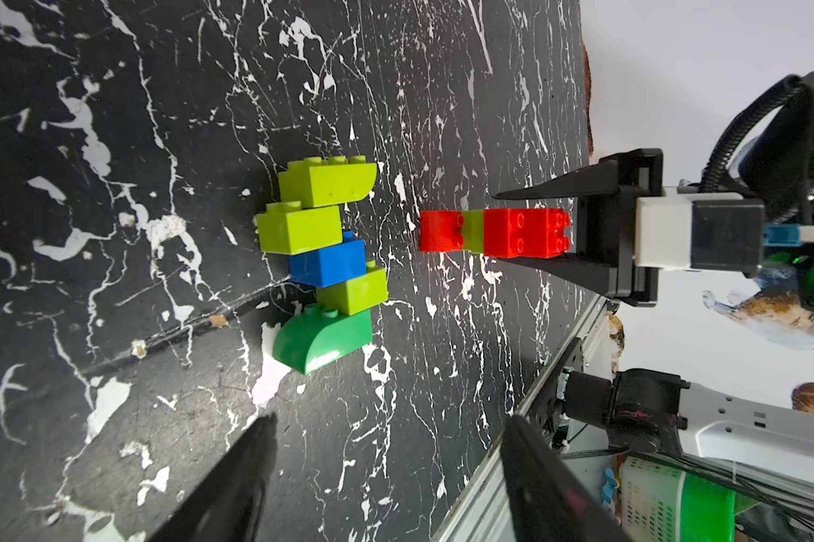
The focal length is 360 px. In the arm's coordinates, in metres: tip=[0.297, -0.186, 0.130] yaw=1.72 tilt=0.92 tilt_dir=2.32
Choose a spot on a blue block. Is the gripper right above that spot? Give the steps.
Blue block: at (324, 266)
Spot straight below the gripper: (216, 346)
Gap right in the image ~ 0.041 m
Gap up in the image ~ 0.036 m
Image right, in the arm's axes = (cos(yaw), sin(yaw)) = (cos(1.72), sin(1.72)) = (-0.149, 0.989)
Image up, in the arm's axes = (-sin(yaw), cos(yaw)) = (-0.989, -0.149)
Move = gap right * image right + gap up * image up = 0.041 * (-0.149, 0.989) + 0.036 * (-0.989, -0.149) = (-0.042, 0.035) m
Goal = tip + move = (0.297, -0.186) + (-0.042, 0.035) = (0.255, -0.151) m
Distance to move = sqrt((-0.042)**2 + 0.035**2) = 0.055 m
Lined up (within 0.02 m)? 0.055 >= 0.02, so no
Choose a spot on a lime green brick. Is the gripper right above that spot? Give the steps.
Lime green brick: at (338, 180)
Spot straight below the gripper: (216, 346)
Gap right in the image ~ 0.048 m
Gap up in the image ~ 0.078 m
Image right, in the arm's axes = (cos(yaw), sin(yaw)) = (cos(1.72), sin(1.72)) = (-0.149, 0.989)
Image up, in the arm's axes = (-sin(yaw), cos(yaw)) = (-0.989, -0.149)
Move = gap right * image right + gap up * image up = 0.048 * (-0.149, 0.989) + 0.078 * (-0.989, -0.149) = (-0.084, 0.036) m
Goal = tip + move = (0.297, -0.186) + (-0.084, 0.036) = (0.213, -0.150) m
Distance to move = sqrt((-0.084)**2 + 0.036**2) = 0.091 m
Lined up (within 0.02 m)? 0.091 >= 0.02, so no
